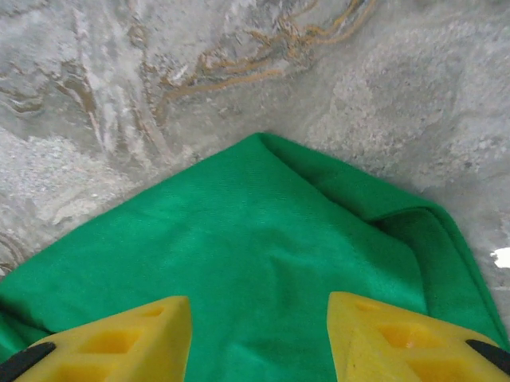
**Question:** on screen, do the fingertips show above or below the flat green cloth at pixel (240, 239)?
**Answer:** below

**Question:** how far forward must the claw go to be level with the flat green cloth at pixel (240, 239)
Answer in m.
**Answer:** approximately 0.047 m

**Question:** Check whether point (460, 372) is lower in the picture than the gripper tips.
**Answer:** yes

